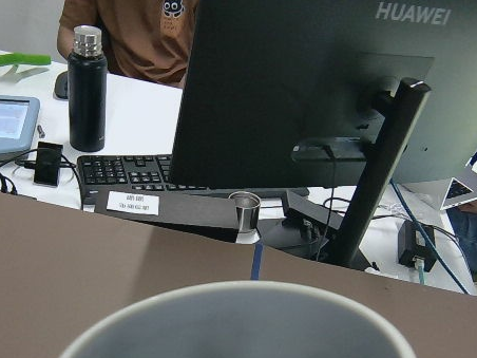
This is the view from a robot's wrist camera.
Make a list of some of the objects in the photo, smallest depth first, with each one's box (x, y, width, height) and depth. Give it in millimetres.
1. black rectangular box: [94, 190, 144, 52], 776 mm
2. small metal cup: [229, 191, 32, 42], 848 mm
3. black power adapter: [398, 221, 38, 51], 852 mm
4. black water bottle: [68, 25, 39, 127], 868 mm
5. black power adapter: [34, 142, 28, 45], 872 mm
6. black keyboard: [77, 154, 232, 51], 908 mm
7. black keyboard: [446, 178, 27, 21], 1093 mm
8. black computer mouse: [54, 72, 15, 27], 1136 mm

